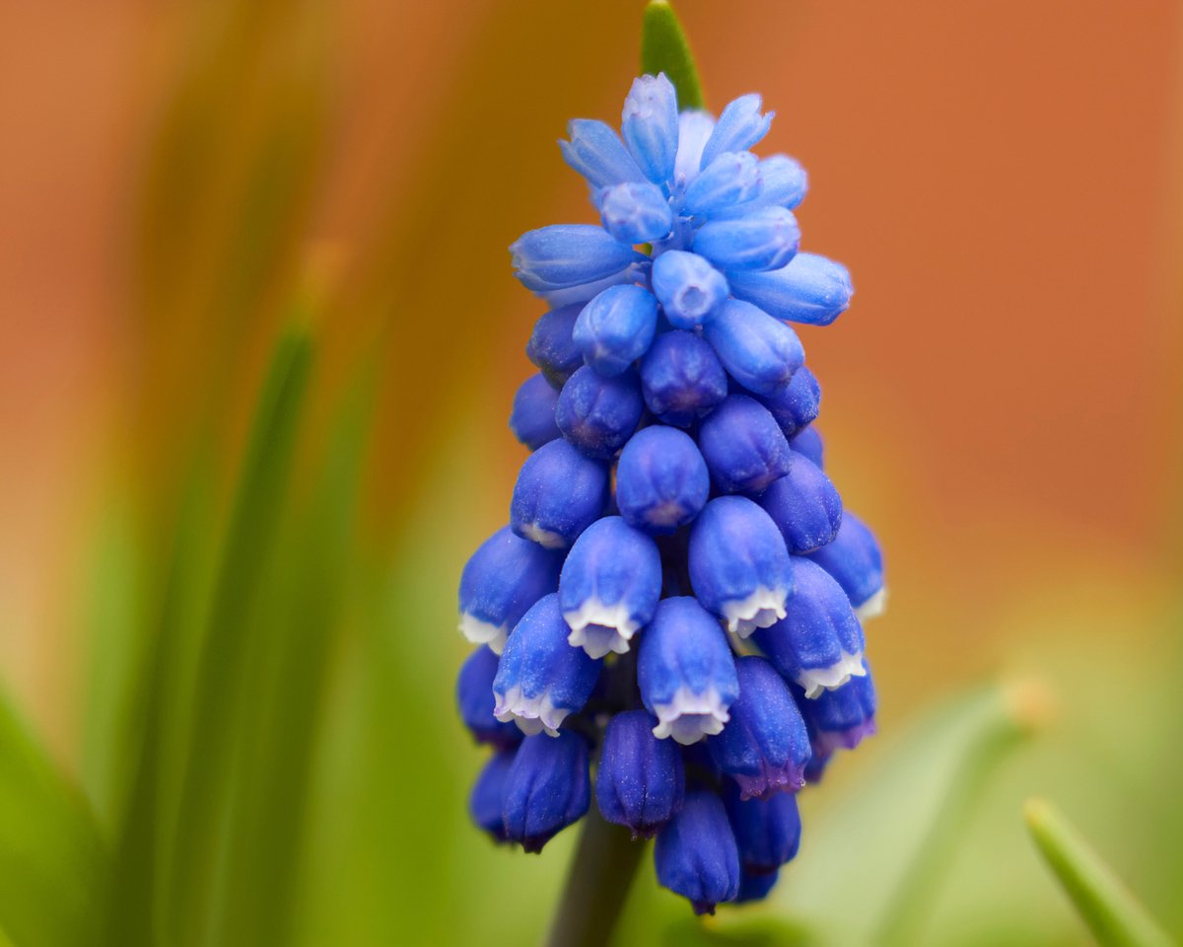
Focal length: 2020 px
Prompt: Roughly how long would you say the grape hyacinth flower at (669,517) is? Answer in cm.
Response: 3.1 cm.

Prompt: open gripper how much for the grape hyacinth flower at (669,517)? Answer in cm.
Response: 1.4 cm.

